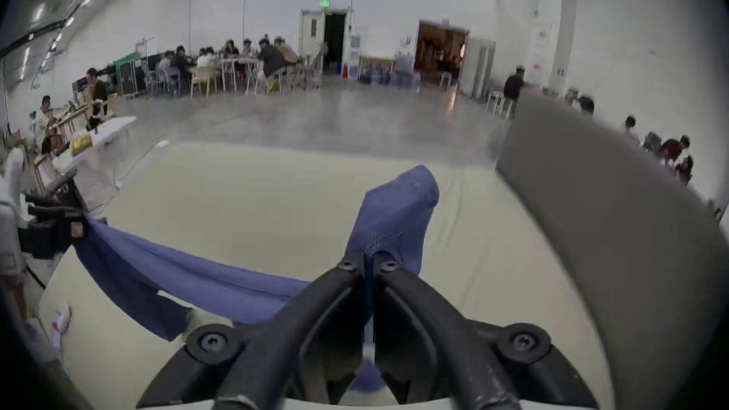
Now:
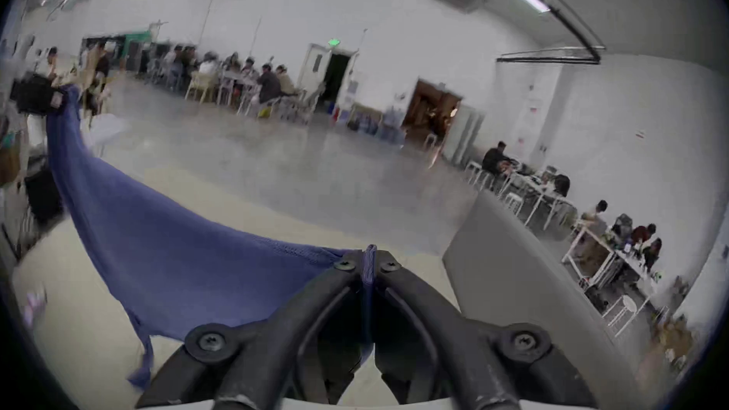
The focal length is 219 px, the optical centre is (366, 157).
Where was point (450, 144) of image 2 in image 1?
[467, 80]
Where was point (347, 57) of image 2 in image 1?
[342, 15]
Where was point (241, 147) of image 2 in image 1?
[258, 121]
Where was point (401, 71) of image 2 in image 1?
[401, 17]
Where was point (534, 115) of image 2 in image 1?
[545, 39]
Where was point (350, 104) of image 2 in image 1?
[357, 59]
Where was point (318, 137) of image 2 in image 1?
[333, 97]
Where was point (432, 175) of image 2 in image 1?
[455, 113]
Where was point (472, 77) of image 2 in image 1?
[474, 9]
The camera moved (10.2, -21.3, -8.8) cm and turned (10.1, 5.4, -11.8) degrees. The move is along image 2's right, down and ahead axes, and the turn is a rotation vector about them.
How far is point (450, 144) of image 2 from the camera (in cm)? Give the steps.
In image 1: (467, 80)
Lens distortion: too large to triangulate
Depth ≈ 663.8 cm
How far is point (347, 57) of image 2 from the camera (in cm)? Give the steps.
In image 1: (342, 15)
Lens distortion: too large to triangulate
Depth ≈ 628.9 cm
